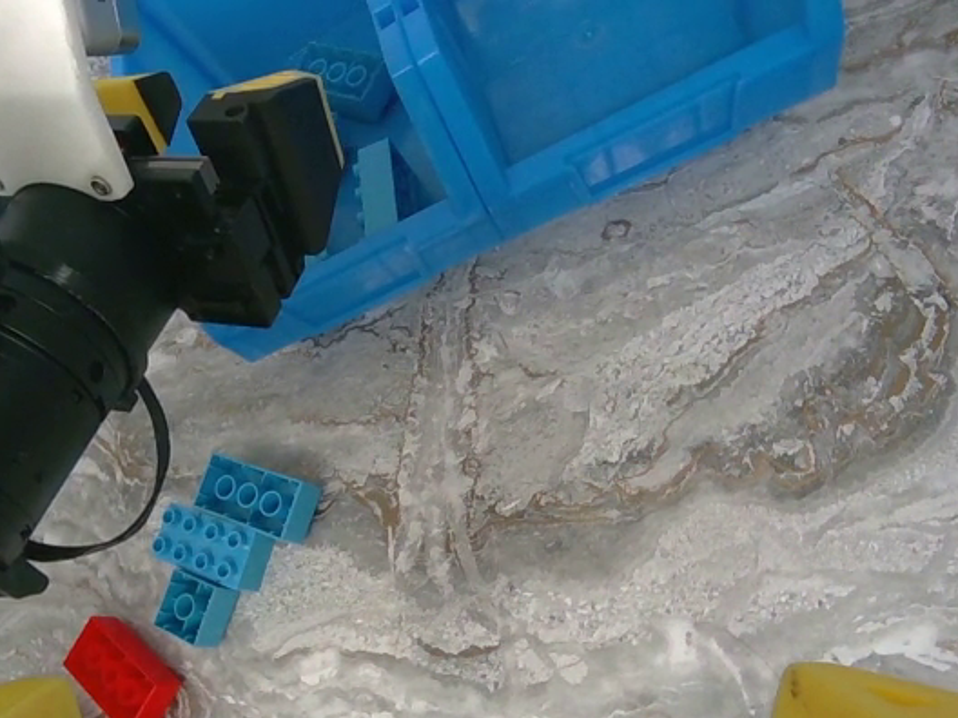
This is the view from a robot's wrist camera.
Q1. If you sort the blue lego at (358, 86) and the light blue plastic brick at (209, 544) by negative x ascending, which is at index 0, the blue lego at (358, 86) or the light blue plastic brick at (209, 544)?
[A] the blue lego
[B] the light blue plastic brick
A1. A

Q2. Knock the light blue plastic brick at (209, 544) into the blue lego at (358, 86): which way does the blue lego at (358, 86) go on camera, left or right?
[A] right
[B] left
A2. A

